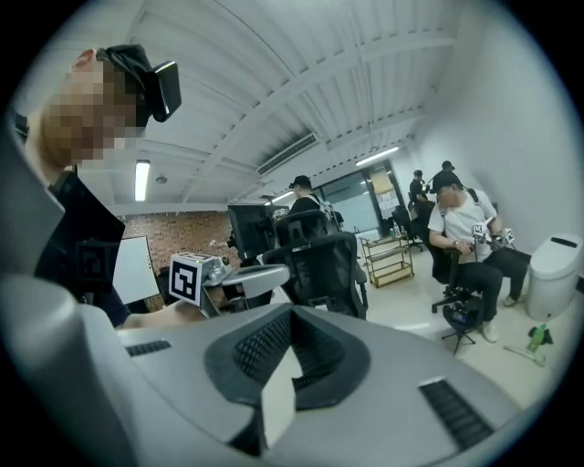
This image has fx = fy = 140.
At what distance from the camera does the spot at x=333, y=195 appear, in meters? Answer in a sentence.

From the lens, the spot at x=333, y=195 is about 4.8 m away.

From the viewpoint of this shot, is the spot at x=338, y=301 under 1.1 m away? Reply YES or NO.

YES

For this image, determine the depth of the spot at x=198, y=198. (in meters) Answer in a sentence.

The spot at x=198, y=198 lies at roughly 3.3 m from the camera.

